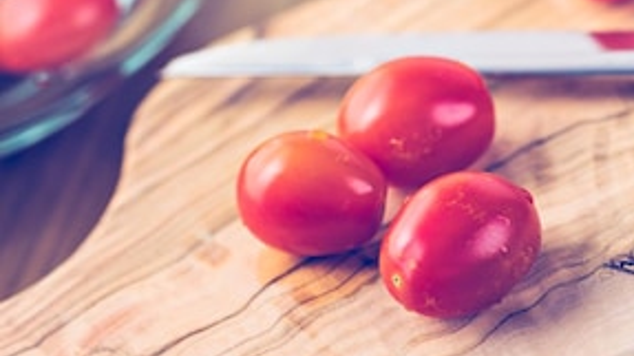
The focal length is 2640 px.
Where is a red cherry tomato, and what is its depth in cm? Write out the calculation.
Location: (460, 244)
Opposite edges: (389, 290), (533, 197)
Apparent size = √((533 - 389)² + (290 - 197)²) = 171 px
Physical size ≈ 3.1 cm
Distance = focal length · physical size / apparent size = 2640 · 3.1 / 171 = 47.9 cm
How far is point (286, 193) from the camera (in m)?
0.485
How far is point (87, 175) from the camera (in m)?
0.543
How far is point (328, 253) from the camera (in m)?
0.492
